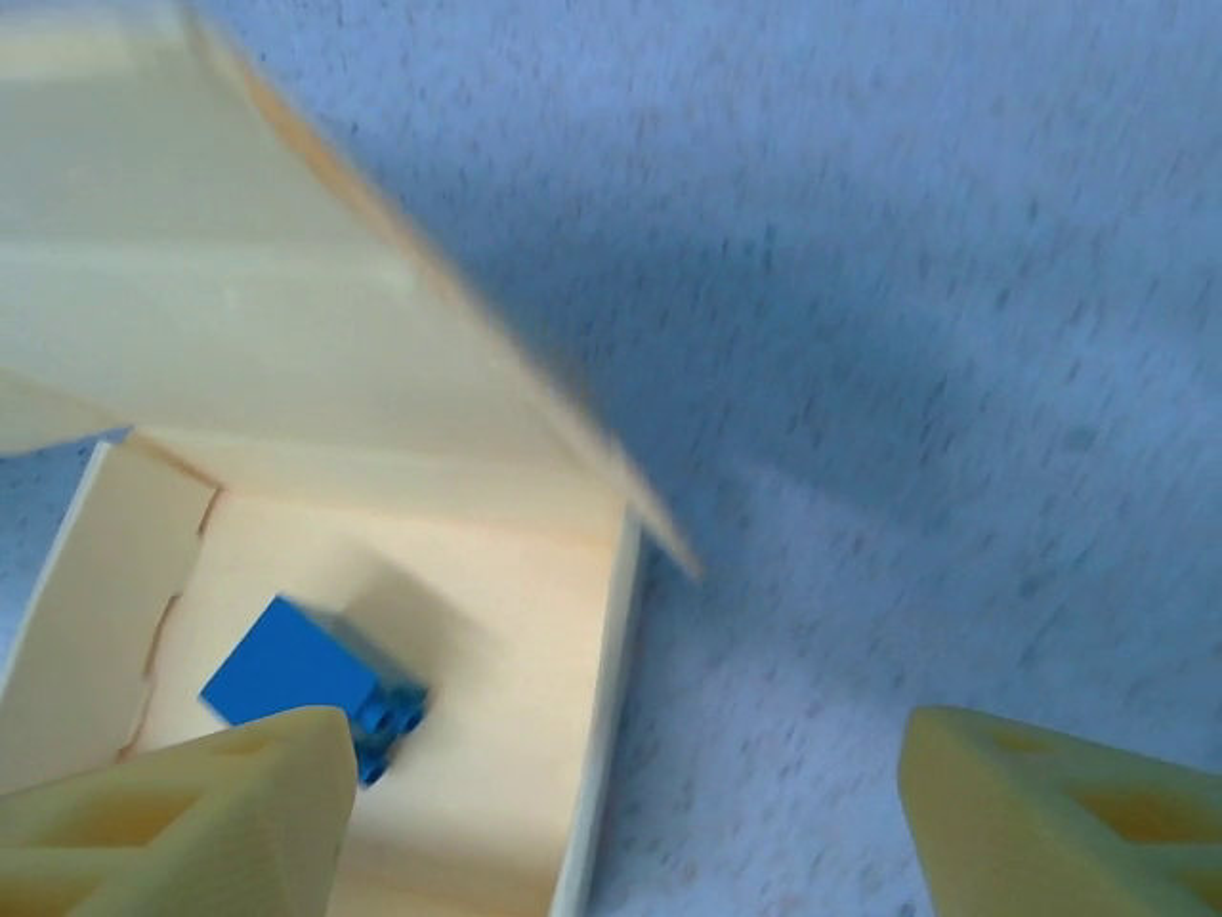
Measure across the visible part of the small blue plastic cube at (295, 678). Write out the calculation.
Real size ≈ 4.9 cm
Edges: (243, 640), (393, 749)
Size in pixels = √((393 − 243)² + (749 − 640)²) = 185 px
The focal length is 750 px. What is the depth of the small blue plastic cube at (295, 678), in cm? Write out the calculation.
Depth = focal length × real size ÷ size in pixels = 750 × 4.9 ÷ 185 = 19.9 cm
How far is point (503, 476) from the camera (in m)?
0.185
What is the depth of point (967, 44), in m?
0.250
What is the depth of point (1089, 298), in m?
0.213
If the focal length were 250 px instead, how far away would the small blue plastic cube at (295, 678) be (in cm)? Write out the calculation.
Depth = focal length × real size ÷ size in pixels = 250 × 4.9 ÷ 185 = 6.6 cm
